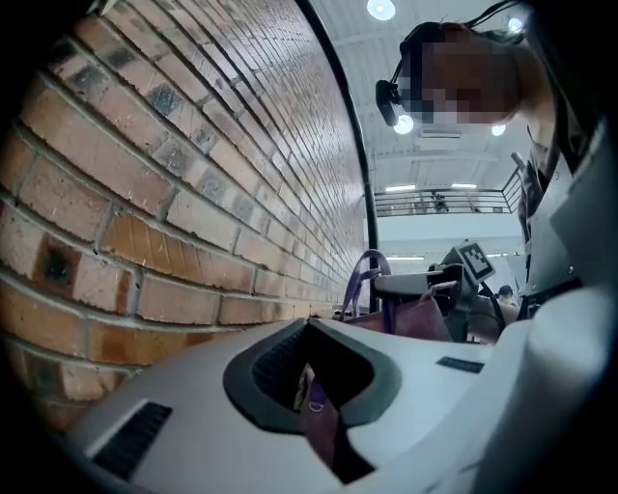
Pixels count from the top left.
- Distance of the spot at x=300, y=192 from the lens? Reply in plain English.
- The depth at the spot at x=300, y=192 is 473 mm.
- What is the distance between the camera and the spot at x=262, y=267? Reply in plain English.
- By my estimate, the spot at x=262, y=267 is 304 mm from the camera.
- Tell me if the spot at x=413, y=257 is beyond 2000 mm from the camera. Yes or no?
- yes
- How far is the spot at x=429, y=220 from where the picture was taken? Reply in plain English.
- The z-distance from the camera to the spot at x=429, y=220 is 3201 mm.
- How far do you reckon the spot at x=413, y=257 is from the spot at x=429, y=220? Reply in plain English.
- distance from the spot at x=413, y=257 to the spot at x=429, y=220 is roughly 1475 mm
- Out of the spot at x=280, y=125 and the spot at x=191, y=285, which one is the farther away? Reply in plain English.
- Of the two, the spot at x=280, y=125 and the spot at x=191, y=285, the farther is the spot at x=280, y=125.
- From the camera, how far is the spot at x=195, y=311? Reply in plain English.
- From the viewpoint of this photo, the spot at x=195, y=311 is 168 mm away.
